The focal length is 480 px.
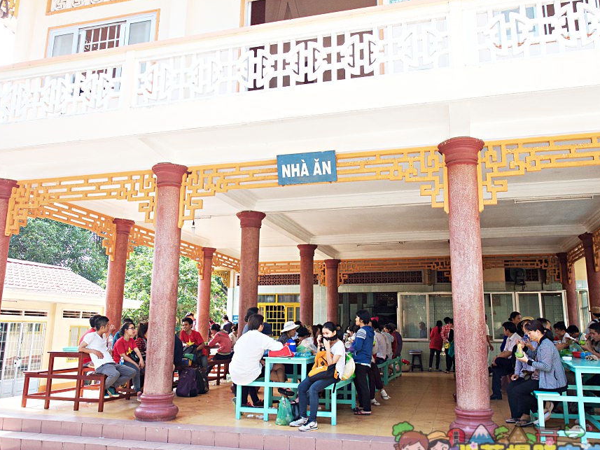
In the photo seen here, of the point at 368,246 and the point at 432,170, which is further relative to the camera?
the point at 368,246

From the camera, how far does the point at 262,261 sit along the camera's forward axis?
50.1 ft

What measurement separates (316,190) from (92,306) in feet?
28.3

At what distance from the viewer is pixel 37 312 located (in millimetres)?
11764

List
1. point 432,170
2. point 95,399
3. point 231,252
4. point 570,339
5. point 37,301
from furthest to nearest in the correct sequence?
point 231,252 > point 37,301 > point 570,339 > point 95,399 > point 432,170

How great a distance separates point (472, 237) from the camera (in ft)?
15.5

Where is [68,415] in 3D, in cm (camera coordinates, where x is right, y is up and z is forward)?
(-276, -227, 568)

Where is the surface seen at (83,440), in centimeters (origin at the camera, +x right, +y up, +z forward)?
(-230, -230, 505)

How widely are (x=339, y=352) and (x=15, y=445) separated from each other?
3.60 metres

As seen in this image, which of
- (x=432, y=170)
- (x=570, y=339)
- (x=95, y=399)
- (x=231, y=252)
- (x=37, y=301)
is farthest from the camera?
(x=231, y=252)

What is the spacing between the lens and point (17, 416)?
5575mm

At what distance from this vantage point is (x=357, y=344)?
5.88m

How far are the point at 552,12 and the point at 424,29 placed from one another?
2468 millimetres

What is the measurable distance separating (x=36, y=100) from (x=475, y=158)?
5.34 m

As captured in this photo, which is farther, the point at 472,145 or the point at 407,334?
the point at 407,334

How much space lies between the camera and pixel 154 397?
5.47 m

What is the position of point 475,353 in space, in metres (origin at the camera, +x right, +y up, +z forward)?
(1.70, -1.24, 4.54)

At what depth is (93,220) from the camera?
29.2 feet

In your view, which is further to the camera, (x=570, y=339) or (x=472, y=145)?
(x=570, y=339)

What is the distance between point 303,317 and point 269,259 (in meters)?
4.04

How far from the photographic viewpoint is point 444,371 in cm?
1105

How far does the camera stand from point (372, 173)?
677cm

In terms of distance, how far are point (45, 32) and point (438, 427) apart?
27.6ft
